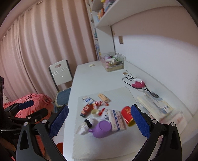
> What is the depth value of pixel column 85, row 123? (in m) Tell me briefly.
0.309 metres from the camera.
> What is the depth value of the red figurine located at column 86, row 109? (in m) Tell me briefly.
0.382 metres from the camera.
> What is the depth value of the grey mat located at column 99, row 146? (in m) Tell me briefly.
0.234 metres from the camera.
> What is the depth value of the red cup located at column 127, row 113? (in m) Tell me briefly.
0.293 metres from the camera.
> What is the depth value of pixel column 81, row 132? (in m) Tell me briefly.
0.286 metres from the camera.
> What is the depth value of the tape roll located at column 95, row 111? (in m) Tell me briefly.
0.392 metres from the camera.
